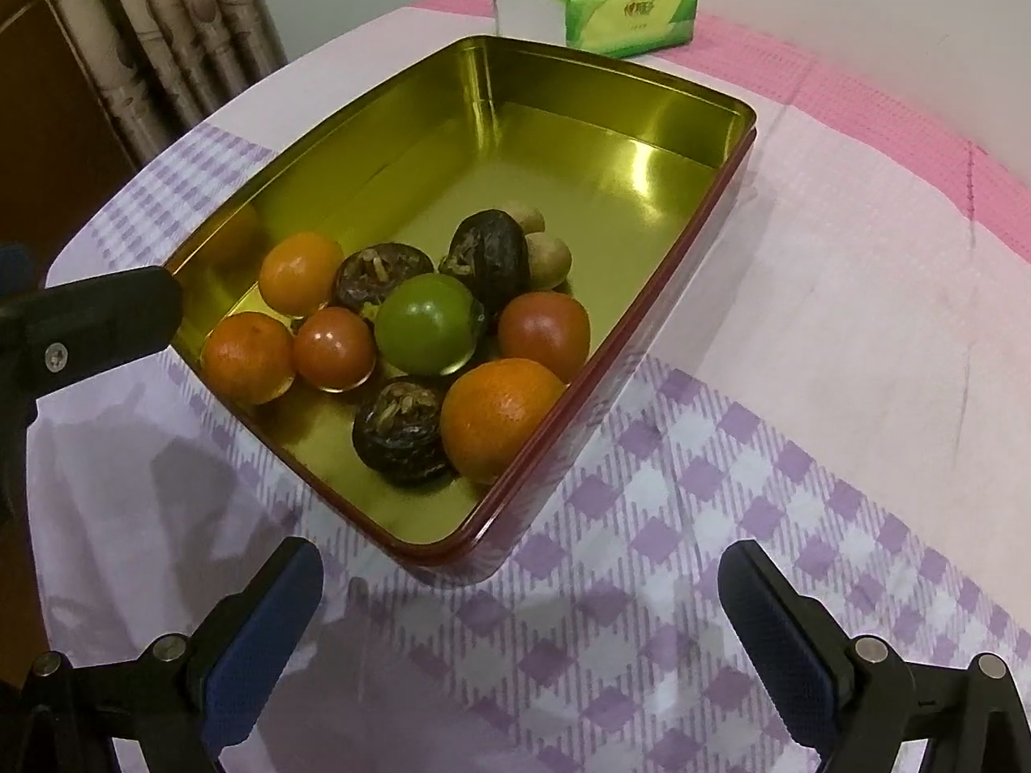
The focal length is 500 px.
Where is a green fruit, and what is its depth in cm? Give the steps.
Pixel: (432, 326)
Edges: (391, 365), (467, 289)
Apparent size = sqrt((467 - 391)**2 + (365 - 289)**2) = 107 px
True size ~ 3.6 cm
Distance from the camera = focal length * true size / apparent size = 500 * 3.6 / 107 = 16.8 cm
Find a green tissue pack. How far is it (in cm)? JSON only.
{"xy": [598, 6], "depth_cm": 25.8}
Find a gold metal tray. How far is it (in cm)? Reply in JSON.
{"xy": [598, 128], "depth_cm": 25.2}
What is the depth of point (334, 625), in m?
0.15
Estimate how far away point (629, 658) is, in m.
0.14
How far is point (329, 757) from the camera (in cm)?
12.7
